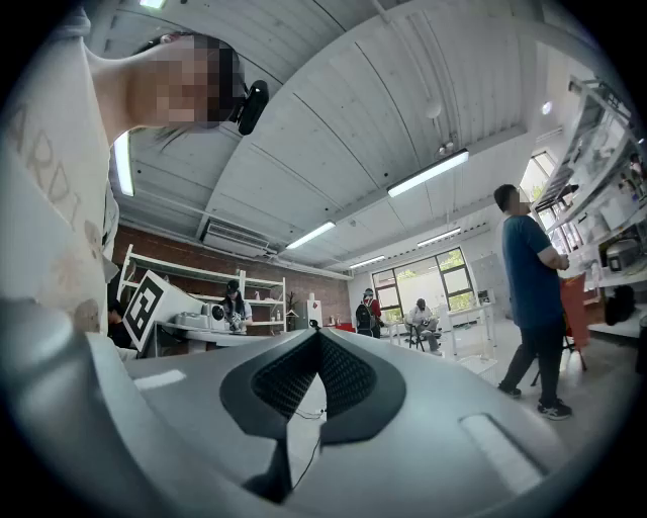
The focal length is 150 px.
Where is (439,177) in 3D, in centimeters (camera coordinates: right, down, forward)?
(196.4, -127.8, 201.3)

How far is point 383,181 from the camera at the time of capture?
7.055 feet

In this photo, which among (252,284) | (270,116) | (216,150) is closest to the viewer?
(270,116)

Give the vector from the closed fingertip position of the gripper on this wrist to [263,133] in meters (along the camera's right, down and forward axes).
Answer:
(-0.620, -1.367, 1.235)

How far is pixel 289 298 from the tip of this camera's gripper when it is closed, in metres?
4.167

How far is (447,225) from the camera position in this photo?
3099mm

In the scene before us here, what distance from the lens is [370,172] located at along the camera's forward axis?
1990 mm

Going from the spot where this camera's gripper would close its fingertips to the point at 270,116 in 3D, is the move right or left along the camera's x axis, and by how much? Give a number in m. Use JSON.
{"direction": "left", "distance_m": 0.503}

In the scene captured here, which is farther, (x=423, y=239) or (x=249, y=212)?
(x=423, y=239)

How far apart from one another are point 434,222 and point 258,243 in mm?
4173

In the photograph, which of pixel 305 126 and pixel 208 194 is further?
pixel 208 194

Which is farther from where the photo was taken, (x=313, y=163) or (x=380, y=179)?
(x=380, y=179)

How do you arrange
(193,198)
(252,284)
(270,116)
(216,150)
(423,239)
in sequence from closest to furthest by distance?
(270,116) → (216,150) → (193,198) → (252,284) → (423,239)

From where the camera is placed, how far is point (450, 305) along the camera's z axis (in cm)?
417.6

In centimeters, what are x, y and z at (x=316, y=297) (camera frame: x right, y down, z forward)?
(-14.8, 147.1, 502.7)

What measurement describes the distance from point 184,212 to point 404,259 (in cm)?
649.8

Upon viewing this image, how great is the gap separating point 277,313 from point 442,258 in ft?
18.369

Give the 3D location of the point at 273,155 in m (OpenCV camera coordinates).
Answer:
(-0.581, -1.204, 1.626)

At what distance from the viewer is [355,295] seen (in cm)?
632.4

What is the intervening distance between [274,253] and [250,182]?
6.586 ft

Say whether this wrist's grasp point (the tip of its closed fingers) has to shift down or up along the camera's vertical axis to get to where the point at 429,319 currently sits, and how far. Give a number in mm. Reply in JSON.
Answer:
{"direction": "down", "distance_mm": 1287}

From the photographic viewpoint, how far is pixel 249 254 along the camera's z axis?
11.269 ft

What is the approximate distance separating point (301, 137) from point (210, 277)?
2.770m

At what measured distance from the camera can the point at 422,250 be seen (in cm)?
497.4

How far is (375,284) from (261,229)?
5.025 metres

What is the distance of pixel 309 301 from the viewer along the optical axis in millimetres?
3923

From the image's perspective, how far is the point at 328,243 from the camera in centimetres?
396.4
